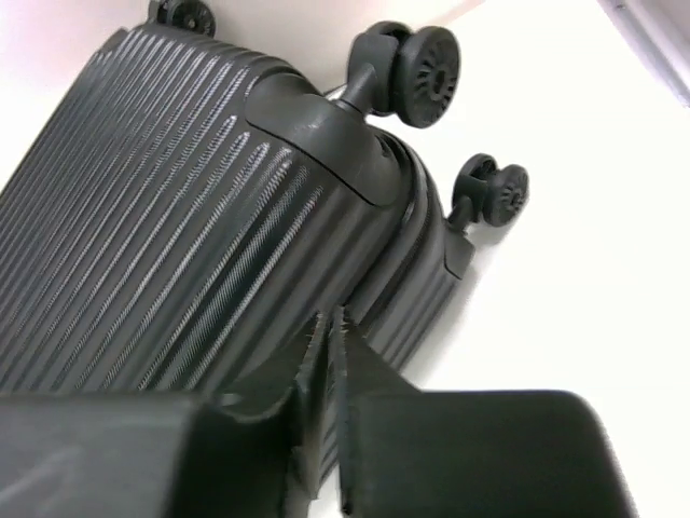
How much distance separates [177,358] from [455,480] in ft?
0.686

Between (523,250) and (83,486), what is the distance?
1.161 feet

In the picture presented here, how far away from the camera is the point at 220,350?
0.213 metres

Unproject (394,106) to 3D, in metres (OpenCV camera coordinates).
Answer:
(0.025, -0.082, 0.224)

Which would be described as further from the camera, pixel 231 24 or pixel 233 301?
pixel 231 24

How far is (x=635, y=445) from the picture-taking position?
0.865 feet

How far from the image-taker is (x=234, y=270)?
0.209 m

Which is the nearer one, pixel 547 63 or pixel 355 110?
pixel 355 110

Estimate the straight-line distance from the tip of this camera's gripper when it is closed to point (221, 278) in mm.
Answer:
83

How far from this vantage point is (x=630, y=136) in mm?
331

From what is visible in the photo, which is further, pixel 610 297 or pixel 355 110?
pixel 610 297

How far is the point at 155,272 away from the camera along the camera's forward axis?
0.224m

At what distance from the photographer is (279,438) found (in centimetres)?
5.9

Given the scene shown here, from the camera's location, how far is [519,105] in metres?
0.392

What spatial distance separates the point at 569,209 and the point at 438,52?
186mm

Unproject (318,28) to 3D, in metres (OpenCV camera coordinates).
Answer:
(-0.033, -0.271, 0.491)

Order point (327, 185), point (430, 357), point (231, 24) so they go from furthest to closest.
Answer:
point (231, 24), point (430, 357), point (327, 185)

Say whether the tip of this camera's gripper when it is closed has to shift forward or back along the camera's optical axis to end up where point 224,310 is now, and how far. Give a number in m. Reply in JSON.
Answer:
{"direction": "forward", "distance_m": 0.061}

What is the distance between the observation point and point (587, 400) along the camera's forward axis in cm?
28.6

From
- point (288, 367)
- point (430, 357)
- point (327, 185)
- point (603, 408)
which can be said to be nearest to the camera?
point (288, 367)

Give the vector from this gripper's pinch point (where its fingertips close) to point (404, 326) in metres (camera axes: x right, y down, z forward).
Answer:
(0.044, 0.024, 0.135)

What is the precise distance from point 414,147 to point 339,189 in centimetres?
25.5

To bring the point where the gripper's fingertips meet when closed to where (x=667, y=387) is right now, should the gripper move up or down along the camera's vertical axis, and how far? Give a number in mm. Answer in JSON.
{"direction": "down", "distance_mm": 60}

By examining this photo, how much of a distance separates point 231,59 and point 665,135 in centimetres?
31.7

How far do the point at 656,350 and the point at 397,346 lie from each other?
0.169 m

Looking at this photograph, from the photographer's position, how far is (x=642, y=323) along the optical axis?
0.933 feet

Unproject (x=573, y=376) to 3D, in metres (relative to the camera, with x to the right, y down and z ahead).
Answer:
(0.158, 0.080, 0.295)
